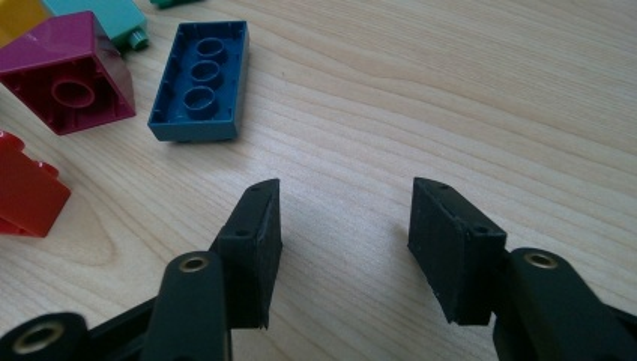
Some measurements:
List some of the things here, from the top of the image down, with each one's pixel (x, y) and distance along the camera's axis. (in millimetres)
1. teal toy brick: [123, 23]; 147 mm
2. purple toy brick: [66, 69]; 116 mm
3. blue toy brick: [200, 92]; 131 mm
4. red toy brick: [32, 196]; 105 mm

